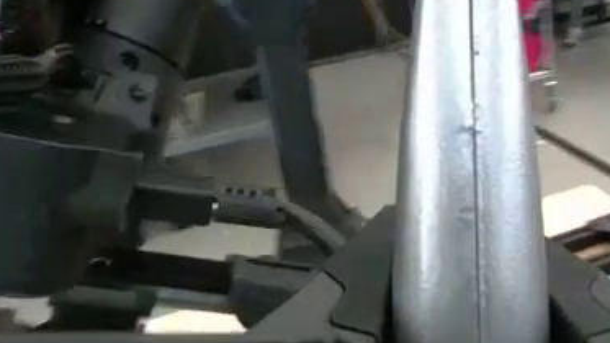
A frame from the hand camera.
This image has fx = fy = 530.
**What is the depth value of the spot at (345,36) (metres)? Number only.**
4.42

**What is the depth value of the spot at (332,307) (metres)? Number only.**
0.06

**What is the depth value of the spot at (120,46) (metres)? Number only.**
0.16

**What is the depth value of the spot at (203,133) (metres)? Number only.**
2.41

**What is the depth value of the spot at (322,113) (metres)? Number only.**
3.45

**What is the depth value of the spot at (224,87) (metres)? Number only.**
3.04

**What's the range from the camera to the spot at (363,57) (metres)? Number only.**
4.54

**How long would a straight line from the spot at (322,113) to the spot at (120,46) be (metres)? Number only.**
3.31

